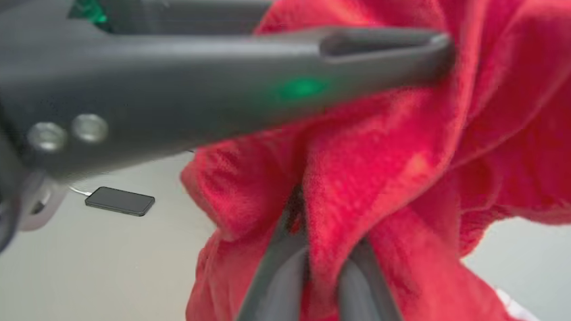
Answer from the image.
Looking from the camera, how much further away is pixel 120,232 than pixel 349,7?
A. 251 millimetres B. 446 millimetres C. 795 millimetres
C
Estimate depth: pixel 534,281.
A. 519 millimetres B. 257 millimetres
A
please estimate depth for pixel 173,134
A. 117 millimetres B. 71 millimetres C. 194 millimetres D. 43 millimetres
B
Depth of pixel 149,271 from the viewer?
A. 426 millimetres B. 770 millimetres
B
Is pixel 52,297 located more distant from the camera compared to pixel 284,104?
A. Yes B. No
A
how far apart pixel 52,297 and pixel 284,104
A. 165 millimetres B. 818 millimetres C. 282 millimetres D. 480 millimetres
B
